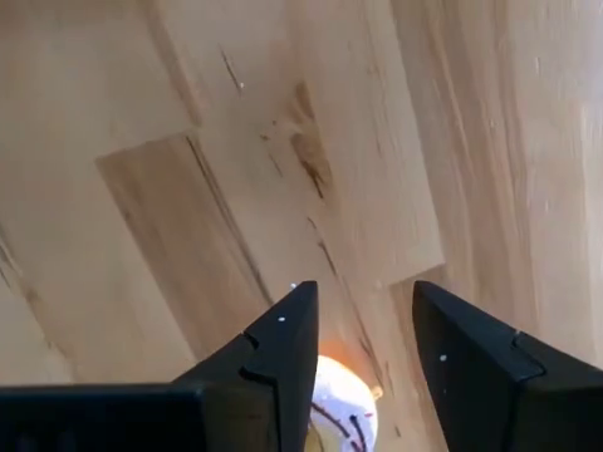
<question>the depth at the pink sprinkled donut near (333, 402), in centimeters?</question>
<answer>18.4 cm</answer>
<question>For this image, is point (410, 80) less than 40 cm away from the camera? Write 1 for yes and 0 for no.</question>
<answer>1</answer>
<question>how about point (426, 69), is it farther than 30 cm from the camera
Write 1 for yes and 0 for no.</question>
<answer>0</answer>
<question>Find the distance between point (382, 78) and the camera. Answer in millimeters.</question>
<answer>176 mm</answer>
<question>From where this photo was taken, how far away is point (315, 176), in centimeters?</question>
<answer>18.3 cm</answer>
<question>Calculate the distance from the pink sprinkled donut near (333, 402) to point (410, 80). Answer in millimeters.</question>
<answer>149 mm</answer>
